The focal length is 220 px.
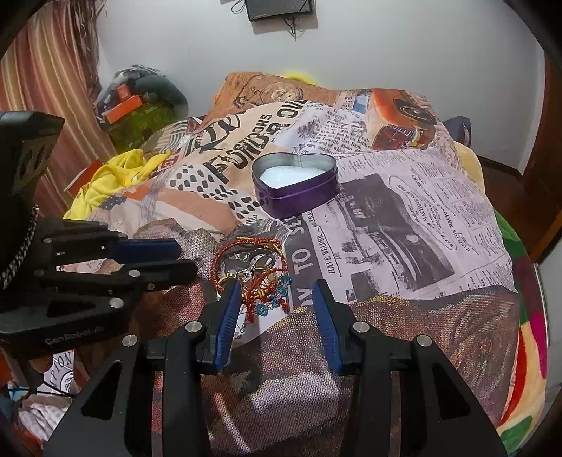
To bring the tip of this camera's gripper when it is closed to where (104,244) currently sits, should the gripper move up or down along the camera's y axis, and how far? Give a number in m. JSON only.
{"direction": "up", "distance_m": 0.028}

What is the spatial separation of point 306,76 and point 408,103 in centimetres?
89.3

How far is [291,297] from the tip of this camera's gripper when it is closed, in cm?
2.1

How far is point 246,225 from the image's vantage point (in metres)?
0.211

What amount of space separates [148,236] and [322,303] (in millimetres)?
170

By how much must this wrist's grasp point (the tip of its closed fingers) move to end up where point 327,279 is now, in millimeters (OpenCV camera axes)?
(37, -3, 22)

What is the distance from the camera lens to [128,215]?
0.214 metres

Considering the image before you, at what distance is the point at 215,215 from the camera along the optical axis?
7.95 inches

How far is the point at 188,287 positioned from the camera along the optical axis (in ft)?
0.479

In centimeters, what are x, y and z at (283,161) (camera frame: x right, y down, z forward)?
(1.2, -9.3, 27.4)

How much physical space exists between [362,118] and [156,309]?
42.3 cm

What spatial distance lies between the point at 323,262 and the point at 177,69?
1.828 meters

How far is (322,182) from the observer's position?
21.3cm

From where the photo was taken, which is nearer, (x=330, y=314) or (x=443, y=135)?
(x=330, y=314)

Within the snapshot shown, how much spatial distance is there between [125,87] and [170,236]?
158.9 cm

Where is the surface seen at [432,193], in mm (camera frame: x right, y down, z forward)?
(190, -47, 207)

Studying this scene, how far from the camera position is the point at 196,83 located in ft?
4.259

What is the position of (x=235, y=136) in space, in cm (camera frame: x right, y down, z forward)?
(-7.0, -17.3, 36.1)

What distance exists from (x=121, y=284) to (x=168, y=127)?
1235 millimetres

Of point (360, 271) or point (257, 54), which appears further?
point (257, 54)

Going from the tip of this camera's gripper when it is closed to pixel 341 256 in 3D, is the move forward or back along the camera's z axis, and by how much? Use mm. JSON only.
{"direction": "forward", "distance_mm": 37}

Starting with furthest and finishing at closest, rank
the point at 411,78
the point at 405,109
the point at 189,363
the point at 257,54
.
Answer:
1. the point at 257,54
2. the point at 411,78
3. the point at 405,109
4. the point at 189,363

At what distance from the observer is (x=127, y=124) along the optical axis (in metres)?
1.171

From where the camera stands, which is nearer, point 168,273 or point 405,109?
point 168,273

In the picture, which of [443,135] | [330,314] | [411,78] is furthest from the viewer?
[411,78]

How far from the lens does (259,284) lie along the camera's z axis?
0.151m

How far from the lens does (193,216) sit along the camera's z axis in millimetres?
193
